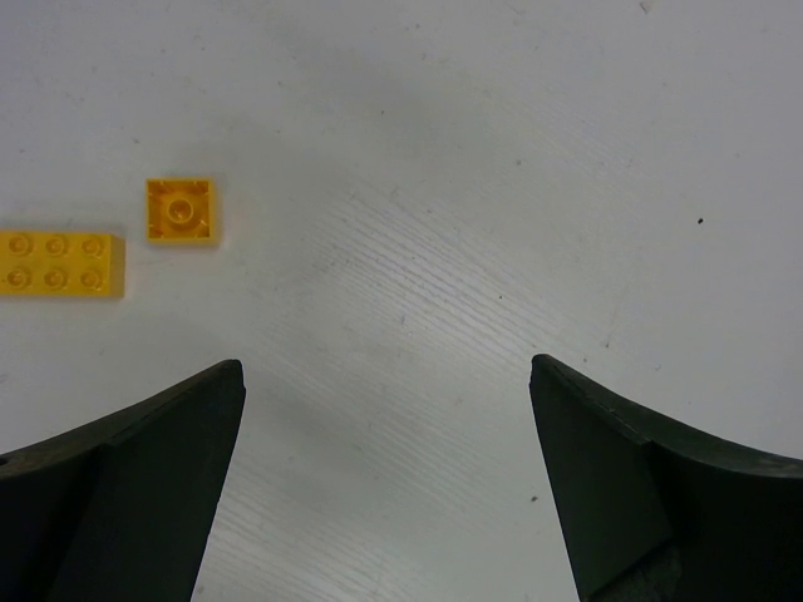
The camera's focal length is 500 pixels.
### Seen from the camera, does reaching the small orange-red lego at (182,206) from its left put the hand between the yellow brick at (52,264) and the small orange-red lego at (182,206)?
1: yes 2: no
1

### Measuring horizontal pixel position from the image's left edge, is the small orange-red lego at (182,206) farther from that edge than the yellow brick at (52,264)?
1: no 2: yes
2

